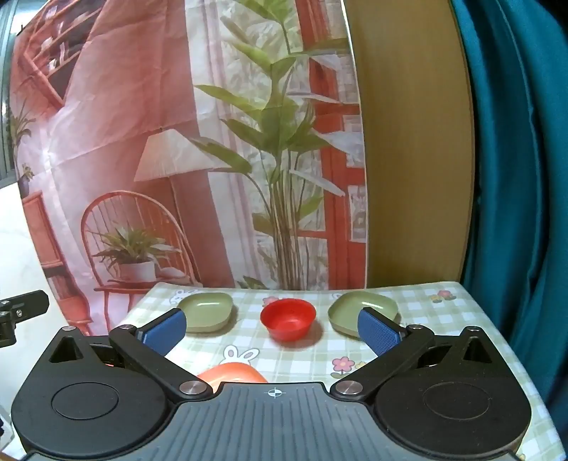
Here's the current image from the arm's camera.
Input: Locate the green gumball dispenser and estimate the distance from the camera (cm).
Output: There isn't a green gumball dispenser in this view.
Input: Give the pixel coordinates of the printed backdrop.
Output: column 177, row 177
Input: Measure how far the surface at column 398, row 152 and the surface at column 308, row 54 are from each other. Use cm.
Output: 32.2 centimetres
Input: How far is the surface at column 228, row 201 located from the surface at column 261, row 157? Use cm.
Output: 14.3 centimetres
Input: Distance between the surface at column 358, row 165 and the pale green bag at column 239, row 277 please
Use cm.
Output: I don't see the pale green bag anywhere in the frame.
